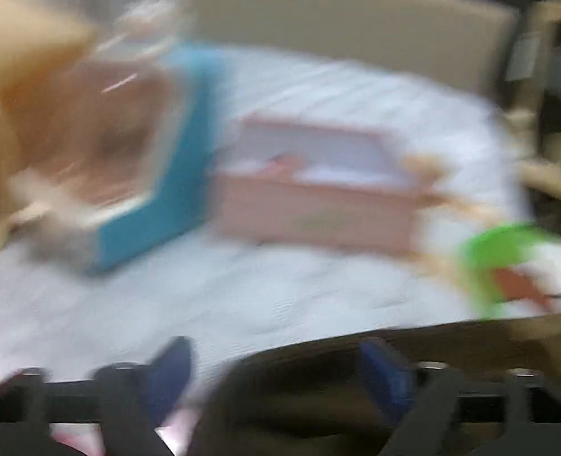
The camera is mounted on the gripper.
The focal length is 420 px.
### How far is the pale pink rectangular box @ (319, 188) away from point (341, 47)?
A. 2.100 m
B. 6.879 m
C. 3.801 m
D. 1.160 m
D. 1.160 m

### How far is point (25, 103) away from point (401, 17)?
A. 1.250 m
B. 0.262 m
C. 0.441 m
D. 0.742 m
A. 1.250 m

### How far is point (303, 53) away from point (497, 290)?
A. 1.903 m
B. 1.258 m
B. 1.258 m

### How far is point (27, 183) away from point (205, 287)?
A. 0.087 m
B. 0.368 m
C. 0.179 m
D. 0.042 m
C. 0.179 m

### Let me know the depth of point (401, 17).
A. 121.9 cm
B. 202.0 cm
A. 121.9 cm

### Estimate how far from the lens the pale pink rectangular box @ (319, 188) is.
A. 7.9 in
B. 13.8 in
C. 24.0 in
B. 13.8 in

